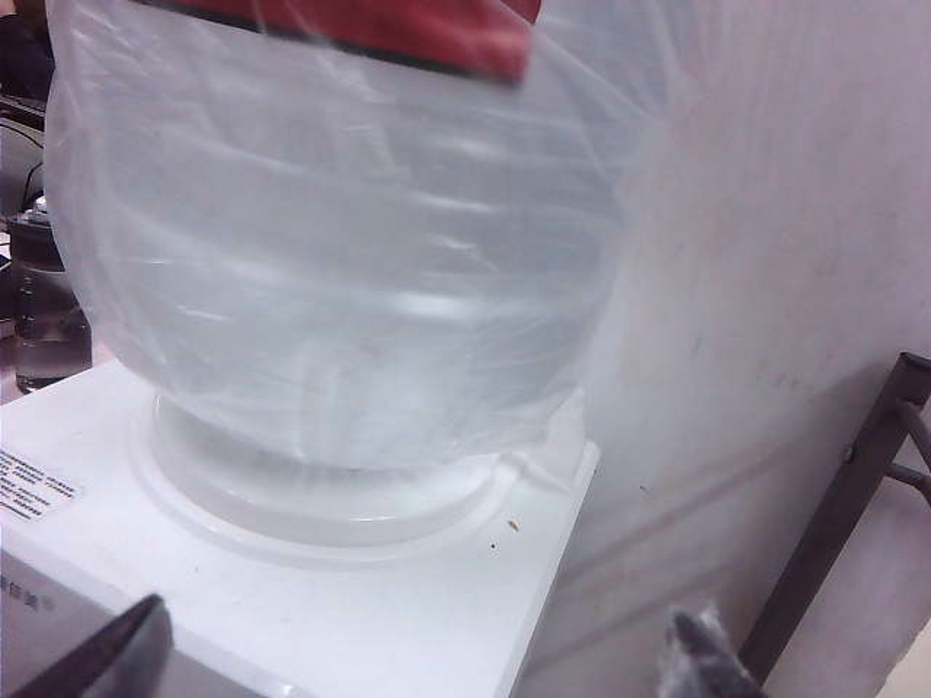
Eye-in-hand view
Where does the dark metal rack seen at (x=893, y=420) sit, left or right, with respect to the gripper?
Horizontally, the dark metal rack seen at (x=893, y=420) is offset from the gripper to the right.
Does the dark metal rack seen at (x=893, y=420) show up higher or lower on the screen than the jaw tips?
In the photo, the dark metal rack seen at (x=893, y=420) appears higher than the jaw tips.
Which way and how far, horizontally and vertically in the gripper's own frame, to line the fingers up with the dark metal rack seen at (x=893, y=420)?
To line the gripper up with the dark metal rack seen at (x=893, y=420) in its own frame, it should move 24.3 centimeters right and 15.3 centimeters down.
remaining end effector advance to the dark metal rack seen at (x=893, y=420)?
The approach depth from the fingertips to the dark metal rack seen at (x=893, y=420) is about 24.4 centimeters.
